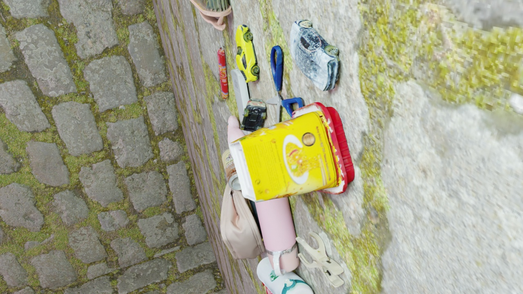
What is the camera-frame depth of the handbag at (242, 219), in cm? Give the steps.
Edge pixels: (226, 185), (255, 258)
True size across the line of sight ≈ 21.8 cm
Size in pixels = √((255 - 226)² + (258 - 185)²) = 79 px
Focal length ≈ 370 px
Distance = focal length × true size / size in pixels = 370 × 21.8 / 79 = 102.1 cm
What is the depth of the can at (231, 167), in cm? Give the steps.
Edge pixels: (225, 150), (235, 190)
True size across the line of sight ≈ 10.8 cm
Size in pixels = √((235 - 225)² + (190 - 150)²) = 41 px
Distance = focal length × true size / size in pixels = 370 × 10.8 / 41 = 97.5 cm
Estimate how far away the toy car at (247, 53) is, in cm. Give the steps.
Edge pixels: (239, 25), (251, 81)
True size across the line of sight ≈ 10.7 cm
Size in pixels = √((251 - 239)² + (81 - 25)²) = 57 px
Distance = focal length × true size / size in pixels = 370 × 10.7 / 57 = 69.5 cm
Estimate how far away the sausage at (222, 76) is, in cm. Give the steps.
Edge pixels: (220, 47), (225, 99)
True size across the line of sight ≈ 13.1 cm
Size in pixels = √((225 - 220)² + (99 - 47)²) = 52 px
Distance = focal length × true size / size in pixels = 370 × 13.1 / 52 = 93.2 cm
